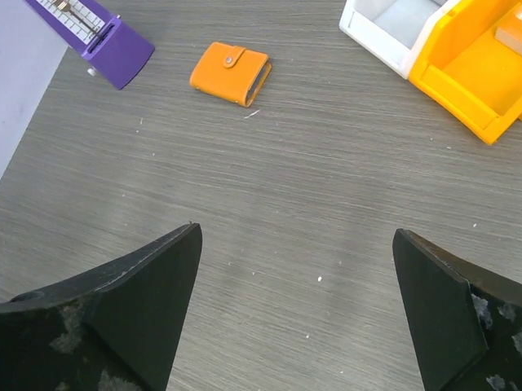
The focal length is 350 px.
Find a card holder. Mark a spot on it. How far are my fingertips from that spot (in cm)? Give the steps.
Where the fingertips would meet: pixel (293, 236), depth ≈ 14.9 cm
Card holder: pixel (232, 69), depth ≈ 49.2 cm
Ahead = object depth - fingertip depth = 49.2 - 14.9 = 34.3 cm
Right of the fingertips ≈ -9.2 cm
Down from the fingertips ≈ -19.5 cm
Total distance = sqrt(ahead^2 + right^2 + down^2) = sqrt(34.3^2 + (-9.2)^2 + (-19.5)^2) = 40.5 cm
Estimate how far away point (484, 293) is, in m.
0.080
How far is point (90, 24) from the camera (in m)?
0.505
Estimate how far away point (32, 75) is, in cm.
65.4
